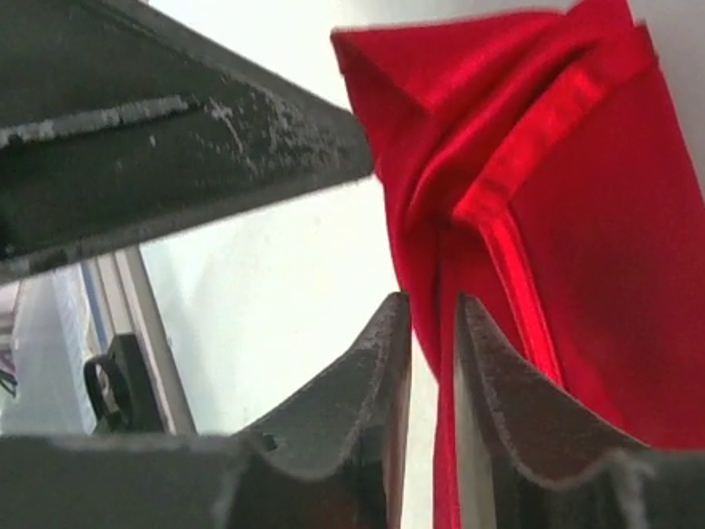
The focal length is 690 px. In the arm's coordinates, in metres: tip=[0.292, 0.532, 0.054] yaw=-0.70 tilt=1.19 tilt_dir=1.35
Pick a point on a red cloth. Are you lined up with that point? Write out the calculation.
Red cloth: at (548, 220)
Where the gripper would land, going straight down: (546, 302)
Offset right in the picture ≈ 0.015 m
Offset up in the picture ≈ 0.019 m
Picture right, in the arm's axes = (cos(yaw), sin(yaw)) = (cos(-0.70), sin(-0.70)) = (0.765, -0.644)
Picture up, in the arm's axes = (-sin(yaw), cos(yaw)) = (0.644, 0.765)
Move = offset right × picture right + offset up × picture up = 0.015 × (0.765, -0.644) + 0.019 × (0.644, 0.765) = (0.024, 0.005) m
Goal = tip + move = (0.292, 0.532) + (0.024, 0.005) = (0.316, 0.537) m
Distance to move = √(0.024² + 0.005²) = 0.025 m
Lined up (within 0.02 m)? 0.025 ≥ 0.02, so no
